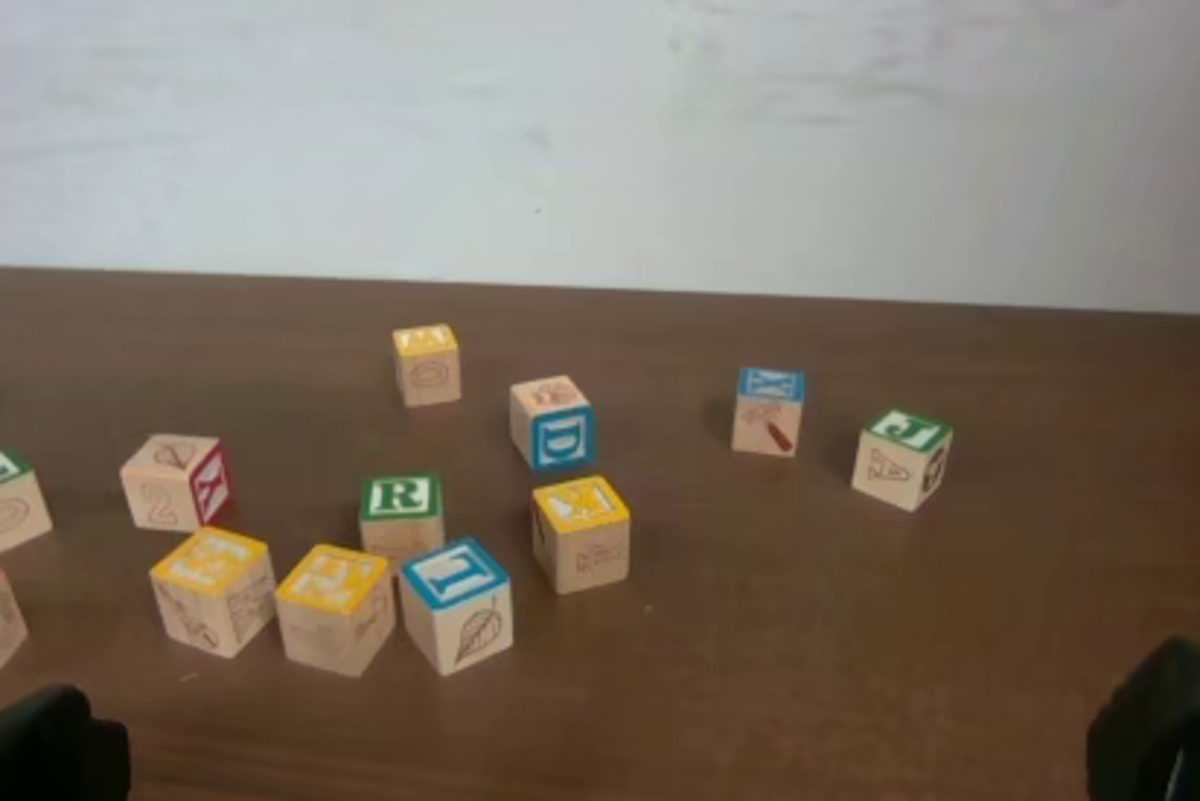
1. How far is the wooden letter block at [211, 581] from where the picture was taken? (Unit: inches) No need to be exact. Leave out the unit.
13
